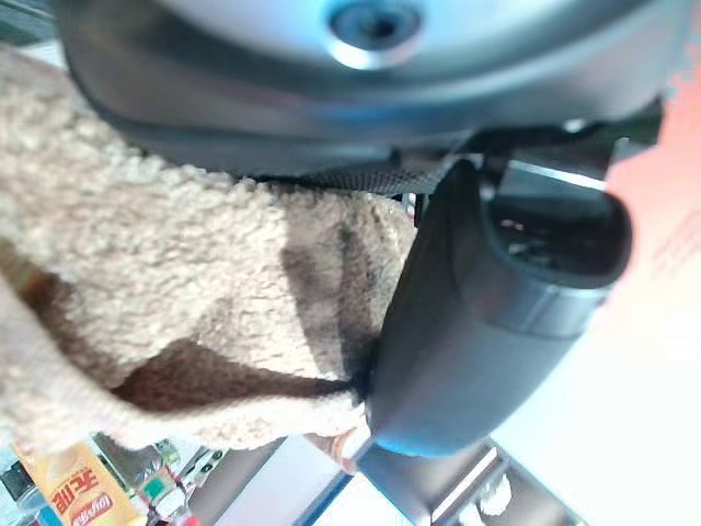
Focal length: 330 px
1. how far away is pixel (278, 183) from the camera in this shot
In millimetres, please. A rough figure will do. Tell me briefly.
Roughly 69 mm from the viewpoint.
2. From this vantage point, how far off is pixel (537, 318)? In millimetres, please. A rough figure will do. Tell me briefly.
About 53 mm from the camera.
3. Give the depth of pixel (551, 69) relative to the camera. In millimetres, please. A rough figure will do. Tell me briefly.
46 mm from the camera.
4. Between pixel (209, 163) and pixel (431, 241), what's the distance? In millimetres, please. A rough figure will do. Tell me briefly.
Just about 44 mm.
